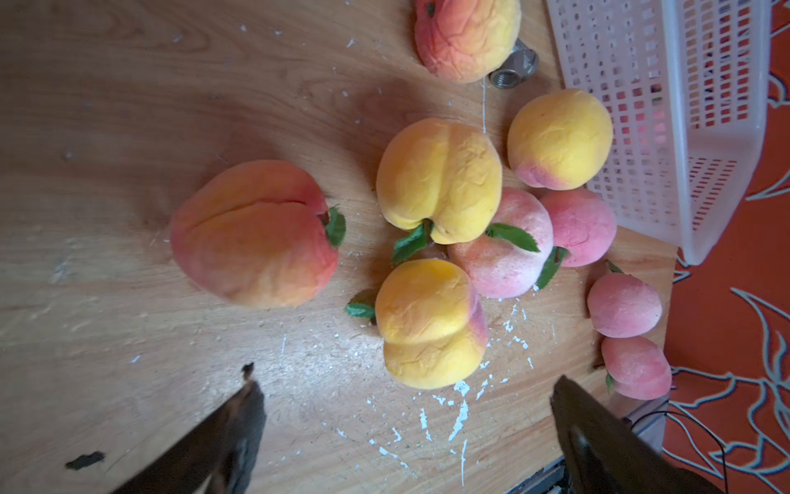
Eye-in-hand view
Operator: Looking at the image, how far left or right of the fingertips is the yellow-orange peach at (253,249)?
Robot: Looks like 6.0 centimetres left.
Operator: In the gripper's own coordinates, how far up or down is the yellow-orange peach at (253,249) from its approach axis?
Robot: Move the gripper 3.3 centimetres up.
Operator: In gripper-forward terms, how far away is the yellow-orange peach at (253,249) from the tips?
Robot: Looks like 3.8 centimetres.
